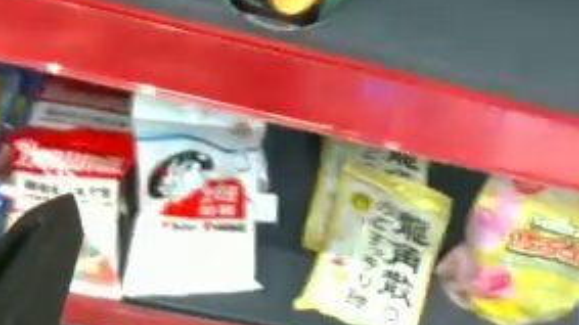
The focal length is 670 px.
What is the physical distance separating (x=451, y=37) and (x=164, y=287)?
0.434 meters

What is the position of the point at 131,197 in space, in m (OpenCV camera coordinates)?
(-0.165, 0.039, 0.713)

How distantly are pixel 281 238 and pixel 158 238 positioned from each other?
136mm

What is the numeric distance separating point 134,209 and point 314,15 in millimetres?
437

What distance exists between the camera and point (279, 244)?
739mm

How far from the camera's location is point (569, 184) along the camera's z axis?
1.223 feet

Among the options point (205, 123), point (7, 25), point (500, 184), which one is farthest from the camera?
point (205, 123)

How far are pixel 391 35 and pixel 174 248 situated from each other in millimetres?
413

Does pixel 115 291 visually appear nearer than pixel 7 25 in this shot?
No

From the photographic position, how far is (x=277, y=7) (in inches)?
12.58

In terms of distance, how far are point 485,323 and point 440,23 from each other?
0.478 m

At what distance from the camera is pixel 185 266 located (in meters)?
0.688

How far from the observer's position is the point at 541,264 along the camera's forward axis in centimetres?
66.6

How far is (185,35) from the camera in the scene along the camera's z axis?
32.8cm

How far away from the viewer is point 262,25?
0.330 m

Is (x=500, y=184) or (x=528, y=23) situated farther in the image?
(x=500, y=184)

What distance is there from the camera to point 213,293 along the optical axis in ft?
2.274

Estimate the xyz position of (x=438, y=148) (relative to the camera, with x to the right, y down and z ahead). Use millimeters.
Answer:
(79, -6, 359)

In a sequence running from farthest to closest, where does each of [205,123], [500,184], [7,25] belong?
[205,123]
[500,184]
[7,25]

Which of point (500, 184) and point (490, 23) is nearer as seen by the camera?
point (490, 23)

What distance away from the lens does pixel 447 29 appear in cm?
35.7

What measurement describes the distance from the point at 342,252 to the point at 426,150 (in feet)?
1.231

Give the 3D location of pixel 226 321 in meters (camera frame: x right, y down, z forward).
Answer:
(-0.065, 0.166, 0.683)
